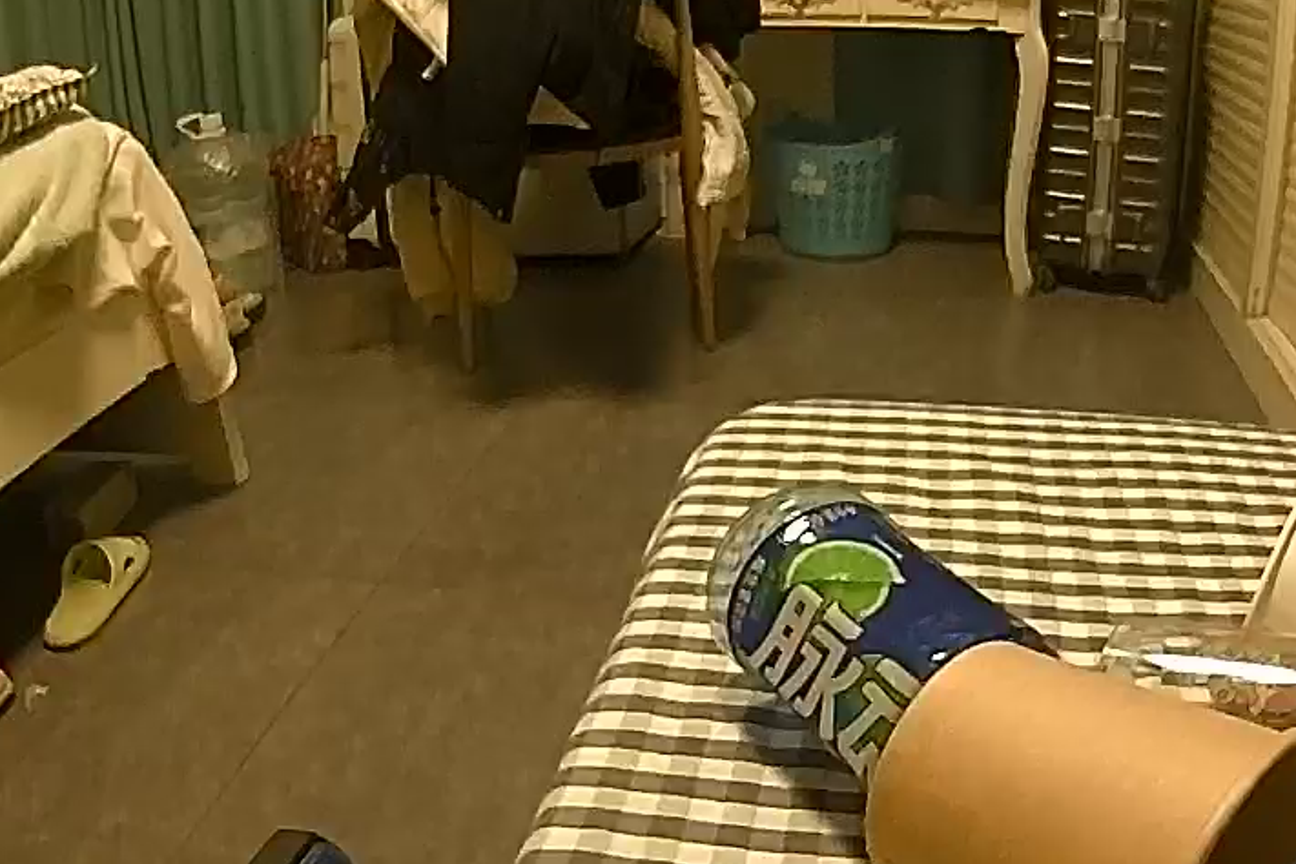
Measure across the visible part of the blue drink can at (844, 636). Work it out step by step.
Actual span ≈ 6.2 cm
Edge pixels: (781, 703), (924, 553)
Apparent span = sqrt((924 - 781)^2 + (703 - 553)^2) = 207 px
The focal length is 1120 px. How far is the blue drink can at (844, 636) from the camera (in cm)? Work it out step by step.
Distance = focal length * actual span / apparent span = 1120 * 6.2 / 207 = 33.5 cm
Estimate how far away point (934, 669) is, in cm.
29.2
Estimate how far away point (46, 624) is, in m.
1.237
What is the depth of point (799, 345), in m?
2.112
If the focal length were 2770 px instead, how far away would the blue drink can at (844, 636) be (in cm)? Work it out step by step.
Distance = focal length * actual span / apparent span = 2770 * 6.2 / 207 = 83.0 cm
